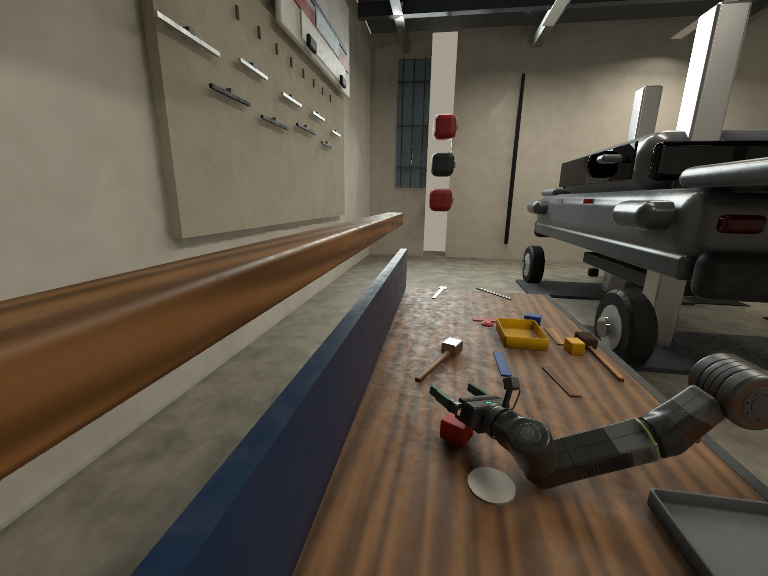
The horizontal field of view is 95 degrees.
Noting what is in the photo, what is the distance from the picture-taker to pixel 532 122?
8.433 meters

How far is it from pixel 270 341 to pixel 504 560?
349.1 centimetres

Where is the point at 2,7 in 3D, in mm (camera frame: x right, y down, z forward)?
(-1638, -1205, 1501)

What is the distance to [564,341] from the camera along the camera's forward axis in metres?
1.319

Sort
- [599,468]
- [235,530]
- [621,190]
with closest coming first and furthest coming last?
[235,530] → [599,468] → [621,190]

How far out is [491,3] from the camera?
21.206 feet

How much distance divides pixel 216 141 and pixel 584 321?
15.070ft

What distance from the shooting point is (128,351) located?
24.2 centimetres

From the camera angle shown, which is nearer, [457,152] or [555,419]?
[555,419]

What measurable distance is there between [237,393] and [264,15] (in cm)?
356.6

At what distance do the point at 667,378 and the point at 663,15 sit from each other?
881.7 centimetres

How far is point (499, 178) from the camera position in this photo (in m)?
8.847

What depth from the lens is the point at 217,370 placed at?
309.6cm

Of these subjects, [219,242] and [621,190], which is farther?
[621,190]

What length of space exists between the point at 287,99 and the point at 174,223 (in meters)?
2.249

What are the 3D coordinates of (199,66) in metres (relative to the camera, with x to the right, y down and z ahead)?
(-1.356, -1.628, 2.567)

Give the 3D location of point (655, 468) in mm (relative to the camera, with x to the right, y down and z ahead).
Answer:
(574, 382, 739)

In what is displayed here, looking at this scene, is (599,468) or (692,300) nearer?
(599,468)

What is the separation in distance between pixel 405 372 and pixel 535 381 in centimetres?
40.5

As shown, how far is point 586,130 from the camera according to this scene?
829.8cm

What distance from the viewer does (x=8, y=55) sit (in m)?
1.530

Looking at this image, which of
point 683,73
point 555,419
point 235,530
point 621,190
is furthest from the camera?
point 683,73

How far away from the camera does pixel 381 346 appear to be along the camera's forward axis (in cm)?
129.4
